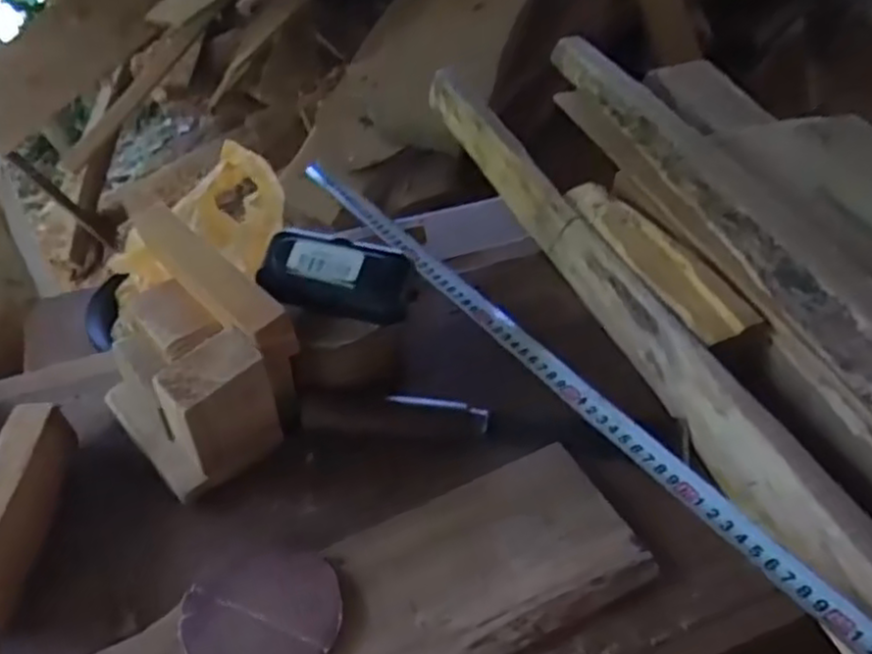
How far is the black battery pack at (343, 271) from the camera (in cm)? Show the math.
Endpoints: (262, 262), (409, 290)
Real size ~ 10.3 cm
Apparent size = sqrt((409 - 262)**2 + (290 - 262)**2) = 150 px
Focal length ~ 720 px
Distance from the camera = focal length * real size / apparent size = 720 * 10.3 / 150 = 49.4 cm
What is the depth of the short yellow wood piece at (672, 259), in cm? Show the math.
Endpoints: (585, 182), (738, 335)
Real size ~ 17.4 cm
Apparent size = sqrt((738 - 585)**2 + (335 - 182)**2) = 216 px
Distance from the camera = focal length * real size / apparent size = 720 * 17.4 / 216 = 58.0 cm
